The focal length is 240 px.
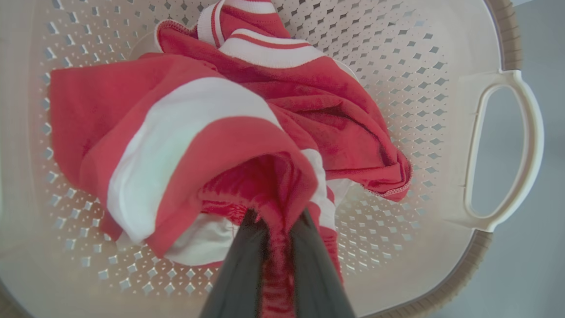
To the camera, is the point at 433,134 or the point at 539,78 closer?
the point at 433,134

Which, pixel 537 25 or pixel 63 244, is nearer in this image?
pixel 63 244

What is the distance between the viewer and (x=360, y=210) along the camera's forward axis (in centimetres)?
20.5

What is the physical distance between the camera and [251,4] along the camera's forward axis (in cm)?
17.9

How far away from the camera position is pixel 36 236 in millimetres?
137

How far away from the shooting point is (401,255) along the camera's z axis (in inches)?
6.70

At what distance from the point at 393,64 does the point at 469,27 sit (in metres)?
0.06

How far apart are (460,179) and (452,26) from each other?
0.10m

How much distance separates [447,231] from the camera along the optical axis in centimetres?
16.1

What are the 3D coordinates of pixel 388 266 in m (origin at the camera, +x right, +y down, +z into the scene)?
(0.077, 0.078, 0.168)

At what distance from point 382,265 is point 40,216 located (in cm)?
24.0

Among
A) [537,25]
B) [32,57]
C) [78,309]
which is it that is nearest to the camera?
[78,309]

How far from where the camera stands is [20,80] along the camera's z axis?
0.15 meters

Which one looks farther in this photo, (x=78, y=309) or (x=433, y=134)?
(x=433, y=134)

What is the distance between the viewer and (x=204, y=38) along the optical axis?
0.575 feet

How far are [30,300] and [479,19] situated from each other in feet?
0.96

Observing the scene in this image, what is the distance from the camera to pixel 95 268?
0.460 feet

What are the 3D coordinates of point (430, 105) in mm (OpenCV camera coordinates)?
(110, -40, 178)

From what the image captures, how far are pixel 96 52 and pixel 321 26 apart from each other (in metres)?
0.19

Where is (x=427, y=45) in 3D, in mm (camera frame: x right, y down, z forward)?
(104, -82, 172)

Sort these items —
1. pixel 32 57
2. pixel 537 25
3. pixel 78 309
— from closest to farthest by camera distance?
pixel 78 309 → pixel 32 57 → pixel 537 25

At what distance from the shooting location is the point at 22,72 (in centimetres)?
15.5

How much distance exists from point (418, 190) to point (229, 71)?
0.17 m
